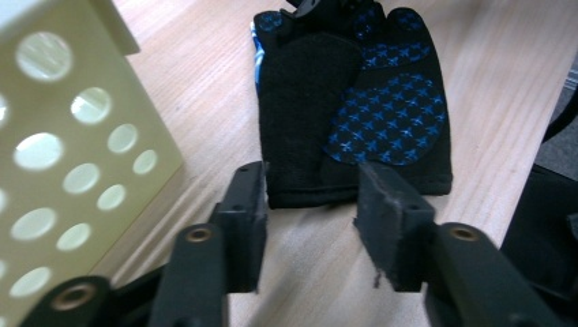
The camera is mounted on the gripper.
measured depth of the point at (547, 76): 138 millimetres
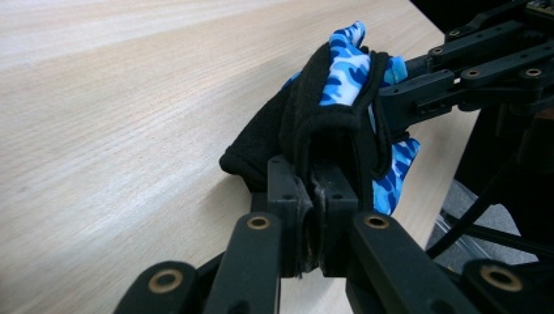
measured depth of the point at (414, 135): 216 millimetres
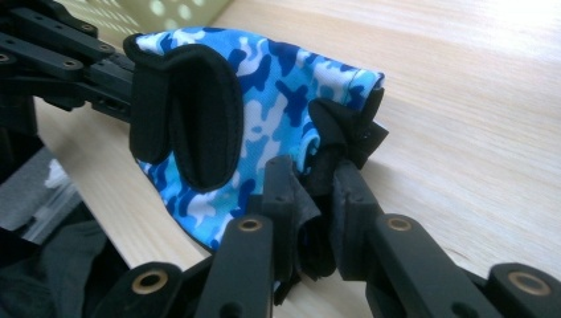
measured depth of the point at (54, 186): 1214 millimetres
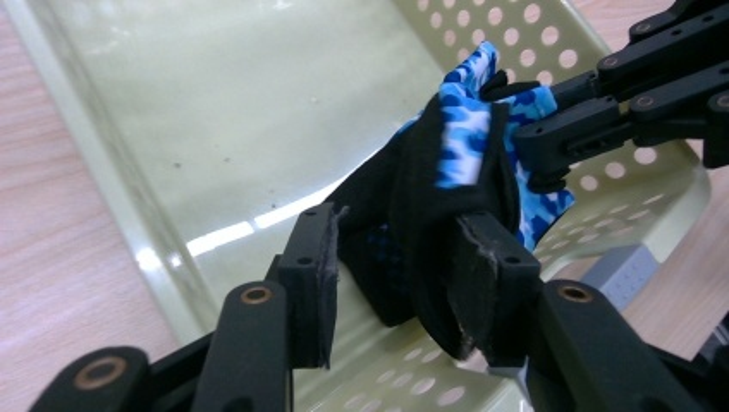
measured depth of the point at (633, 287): 124 millimetres
